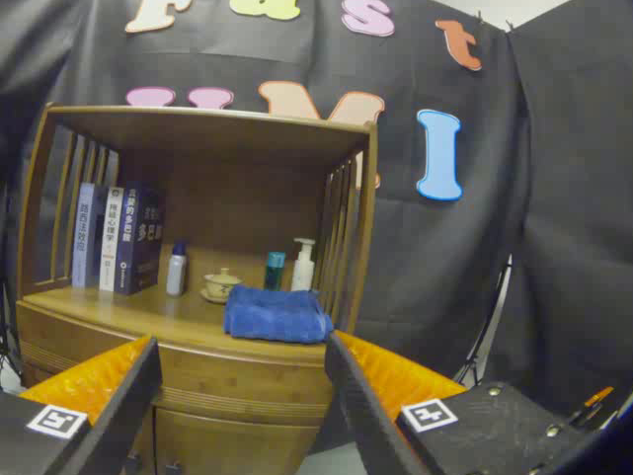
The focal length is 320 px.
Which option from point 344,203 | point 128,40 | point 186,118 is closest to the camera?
point 186,118

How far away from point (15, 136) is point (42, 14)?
51.2 cm

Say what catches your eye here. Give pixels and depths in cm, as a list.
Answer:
- teacup (222, 284): 69.9 cm
- wooden cabinet (197, 323): 52.2 cm
- small bottle (176, 268): 68.5 cm
- folded blue towel (276, 314): 51.7 cm
- pump bottle (302, 265): 75.3 cm

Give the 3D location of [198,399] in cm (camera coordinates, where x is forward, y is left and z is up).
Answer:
(41.0, 16.1, -28.7)

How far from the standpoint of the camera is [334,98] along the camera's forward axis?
91.5cm

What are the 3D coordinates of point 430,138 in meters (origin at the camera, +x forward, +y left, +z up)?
(0.966, -0.383, 0.353)

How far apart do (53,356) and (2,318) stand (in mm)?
544

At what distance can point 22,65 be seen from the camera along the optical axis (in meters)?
0.51

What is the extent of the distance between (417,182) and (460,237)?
257mm

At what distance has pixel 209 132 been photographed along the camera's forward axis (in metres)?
0.53

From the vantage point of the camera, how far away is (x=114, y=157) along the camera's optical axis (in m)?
0.70

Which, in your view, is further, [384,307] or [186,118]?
[384,307]

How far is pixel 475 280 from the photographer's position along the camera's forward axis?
1042 mm

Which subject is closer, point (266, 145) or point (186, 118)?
point (186, 118)

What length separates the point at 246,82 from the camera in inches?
34.16

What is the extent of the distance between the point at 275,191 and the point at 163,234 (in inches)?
12.98

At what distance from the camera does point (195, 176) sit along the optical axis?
0.80 m

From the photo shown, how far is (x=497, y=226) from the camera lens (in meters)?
1.04
